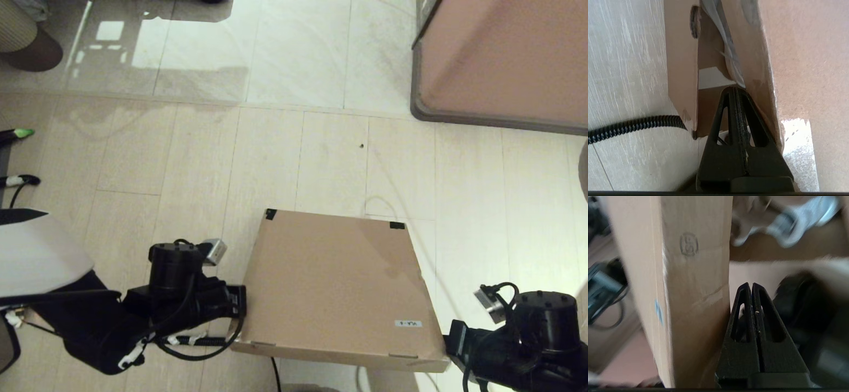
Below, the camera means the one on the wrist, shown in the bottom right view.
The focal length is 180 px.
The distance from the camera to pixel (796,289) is 0.37 metres.
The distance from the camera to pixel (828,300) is 0.39 metres.
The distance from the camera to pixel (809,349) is 0.26 metres.
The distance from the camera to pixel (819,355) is 0.24 metres.
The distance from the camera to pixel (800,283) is 0.37 metres.
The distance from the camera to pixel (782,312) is 0.36 metres.
